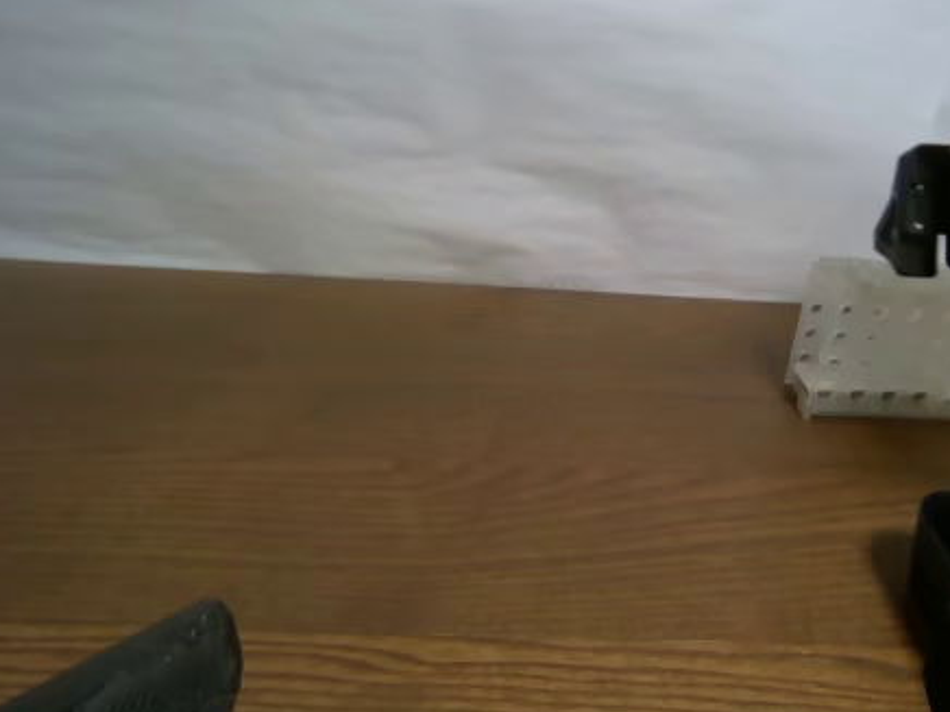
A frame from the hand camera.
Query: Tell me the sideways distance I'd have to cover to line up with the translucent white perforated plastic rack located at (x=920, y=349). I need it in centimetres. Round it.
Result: 21 to the right
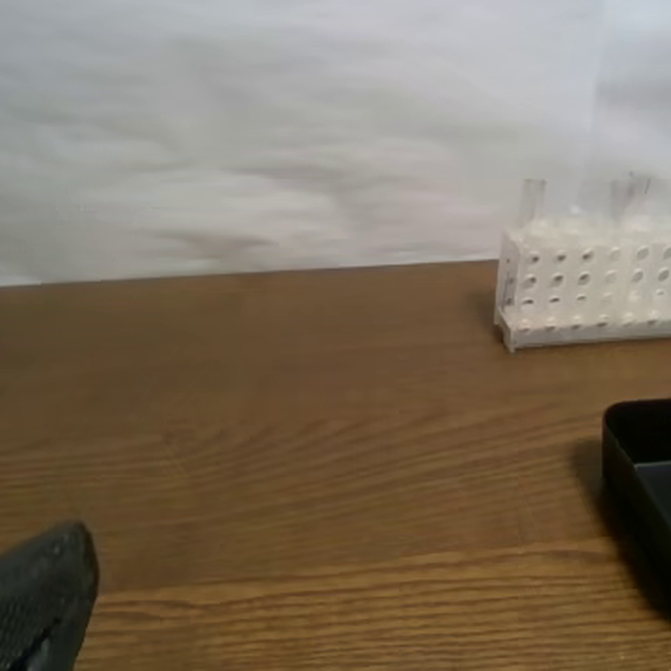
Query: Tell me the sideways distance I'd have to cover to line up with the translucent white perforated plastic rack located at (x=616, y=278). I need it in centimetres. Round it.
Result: 17 to the right
